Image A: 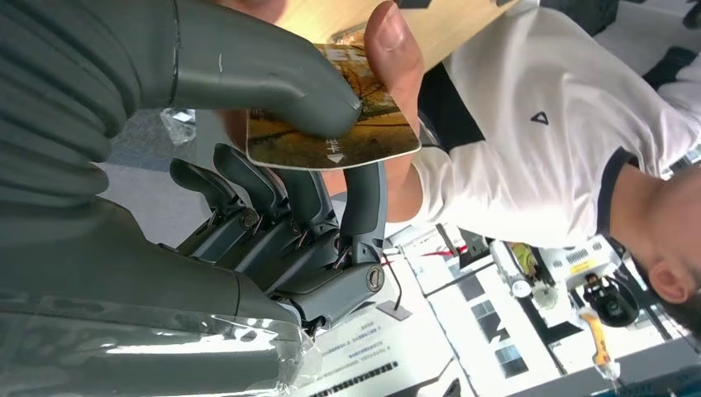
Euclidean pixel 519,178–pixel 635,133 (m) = 0.20
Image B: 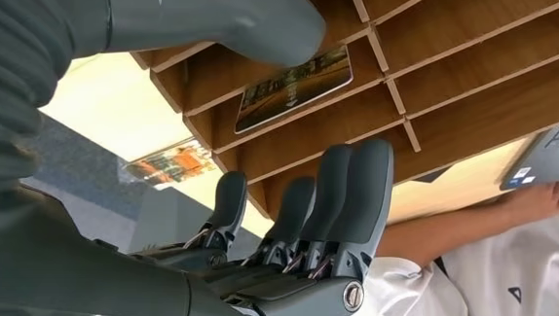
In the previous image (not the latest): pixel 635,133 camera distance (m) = 0.59
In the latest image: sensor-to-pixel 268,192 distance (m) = 0.30
